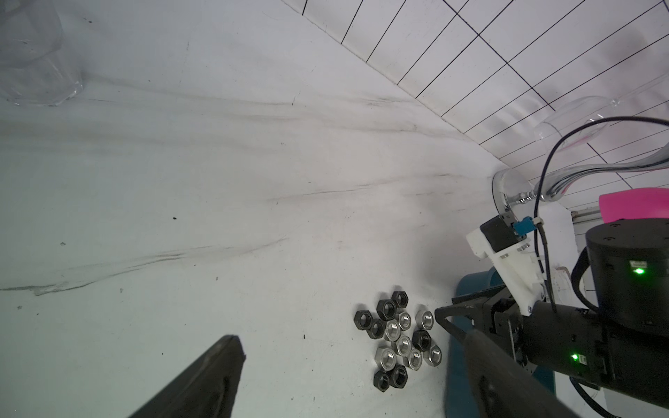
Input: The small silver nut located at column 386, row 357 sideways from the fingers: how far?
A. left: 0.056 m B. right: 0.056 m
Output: B
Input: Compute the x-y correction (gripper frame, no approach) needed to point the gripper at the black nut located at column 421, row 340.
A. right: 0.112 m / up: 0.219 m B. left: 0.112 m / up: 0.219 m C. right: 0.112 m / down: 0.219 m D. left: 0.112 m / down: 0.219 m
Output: C
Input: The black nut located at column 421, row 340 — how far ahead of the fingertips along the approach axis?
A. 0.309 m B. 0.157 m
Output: B
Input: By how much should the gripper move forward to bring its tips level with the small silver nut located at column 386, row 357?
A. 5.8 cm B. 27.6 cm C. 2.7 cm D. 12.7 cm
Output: D
